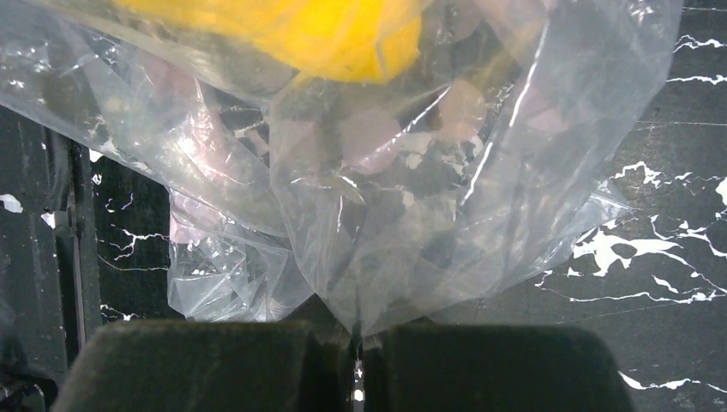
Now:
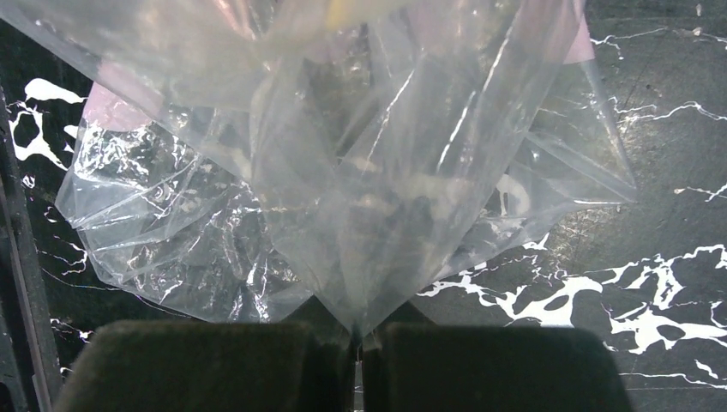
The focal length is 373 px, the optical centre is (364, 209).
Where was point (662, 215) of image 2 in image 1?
[587, 141]
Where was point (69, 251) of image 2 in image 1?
[121, 237]
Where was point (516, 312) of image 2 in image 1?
[488, 245]
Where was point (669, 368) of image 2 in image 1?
[632, 286]
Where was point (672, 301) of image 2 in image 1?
[617, 218]
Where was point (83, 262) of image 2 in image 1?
[132, 246]
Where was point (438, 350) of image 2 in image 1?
on the gripper
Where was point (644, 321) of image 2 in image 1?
[598, 240]
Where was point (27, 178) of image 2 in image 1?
[95, 177]
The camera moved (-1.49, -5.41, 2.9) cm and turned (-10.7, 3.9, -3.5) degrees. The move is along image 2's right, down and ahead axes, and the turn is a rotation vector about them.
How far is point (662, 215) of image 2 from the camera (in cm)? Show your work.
Same point in image 1: (587, 141)
Lens distortion: small
With the camera's turn undone = (587, 141) rotated by (10.7, -3.9, 3.5) degrees = (569, 83)
Shift in y = 83 - 215 = -132 px
Pixels from centre = 83 - 209 = -126 px
Depth = (focal length * move down - pixels from centre * move ahead) / shift = (373 * (-5.41) - (-126) * 2.9) / (-132) = (-2017.93 - (-365.4)) / (-132) = -1652.53 / (-132) = 12.5 cm
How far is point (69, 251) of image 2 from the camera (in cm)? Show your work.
Same point in image 1: (121, 237)
Lens distortion: small
With the camera's turn undone = (121, 237) rotated by (10.7, -3.9, 3.5) degrees = (82, 150)
Shift in y = 150 - 251 = -101 px
Pixels from centre = 150 - 209 = -59 px
Depth = (focal length * move down - pixels from centre * move ahead) / shift = (373 * (-5.41) - (-59) * 2.9) / (-101) = (-2017.93 - (-171.1)) / (-101) = -1846.83 / (-101) = 18.3 cm
